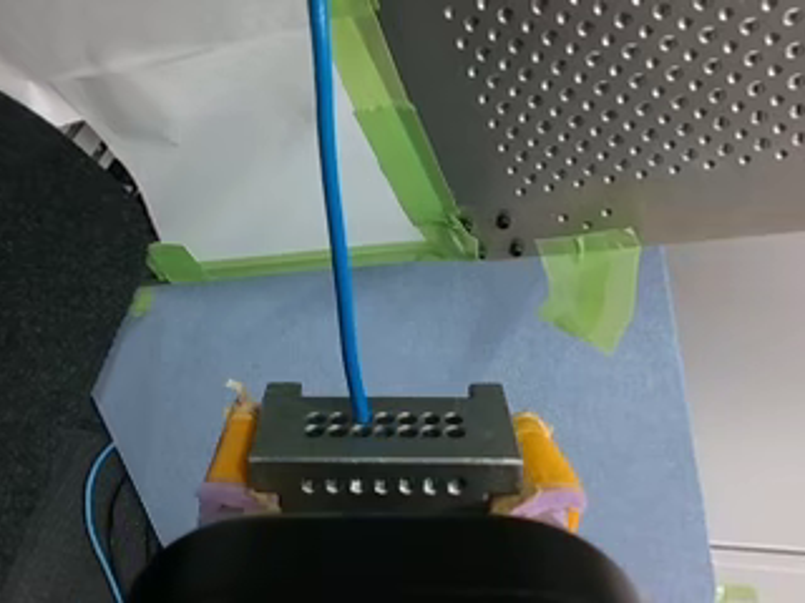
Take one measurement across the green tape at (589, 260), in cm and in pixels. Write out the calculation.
Actual span ≈ 6.1 cm
Opposite edges: (551, 293), (634, 290)
Apparent span = √((634 - 551)² + (293 - 290)²) = 83 px
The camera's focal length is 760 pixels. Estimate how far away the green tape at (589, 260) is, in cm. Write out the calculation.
Distance = focal length × actual span / apparent span = 760 × 6.1 / 83 = 55.9 cm
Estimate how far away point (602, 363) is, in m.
0.721
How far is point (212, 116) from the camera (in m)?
0.568
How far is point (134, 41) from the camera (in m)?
0.539
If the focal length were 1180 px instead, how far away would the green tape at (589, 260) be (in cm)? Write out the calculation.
Distance = focal length × actual span / apparent span = 1180 × 6.1 / 83 = 86.7 cm
